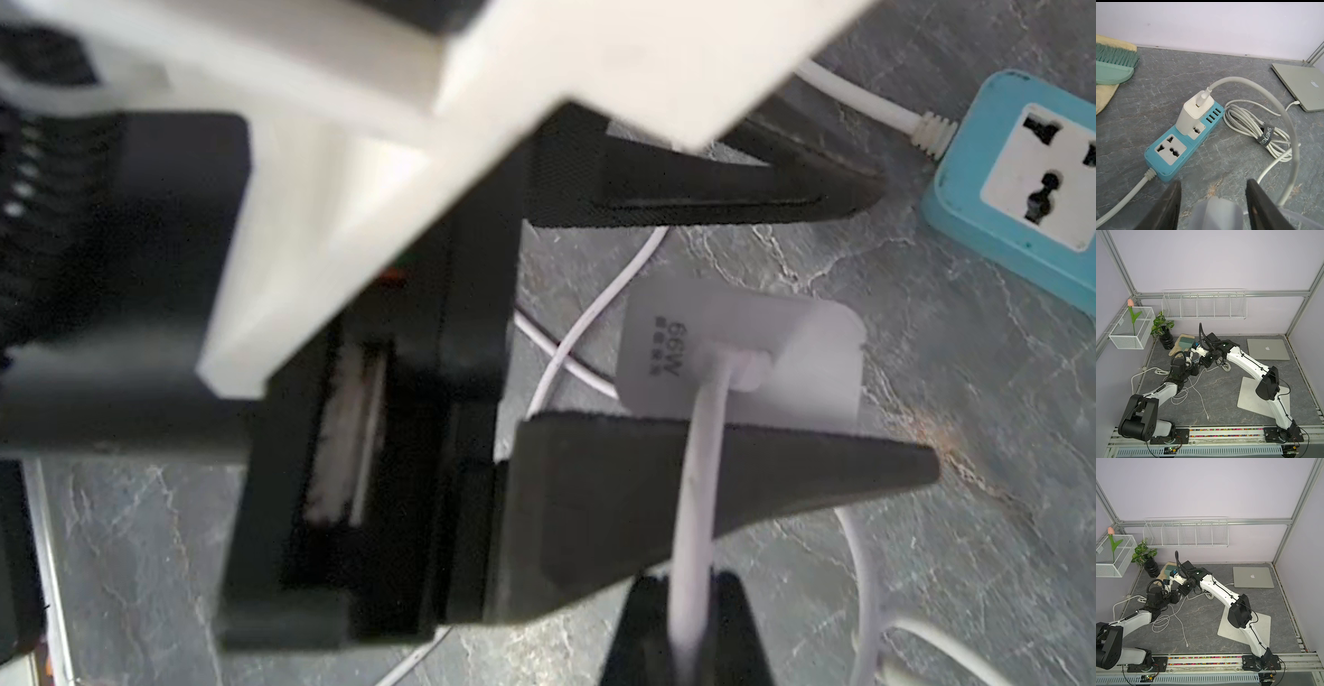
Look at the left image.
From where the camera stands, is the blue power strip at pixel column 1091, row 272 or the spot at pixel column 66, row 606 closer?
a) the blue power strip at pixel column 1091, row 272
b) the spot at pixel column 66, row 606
a

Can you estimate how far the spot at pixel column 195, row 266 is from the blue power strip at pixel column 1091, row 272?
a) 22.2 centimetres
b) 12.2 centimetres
a

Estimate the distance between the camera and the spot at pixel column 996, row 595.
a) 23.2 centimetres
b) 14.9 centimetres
a

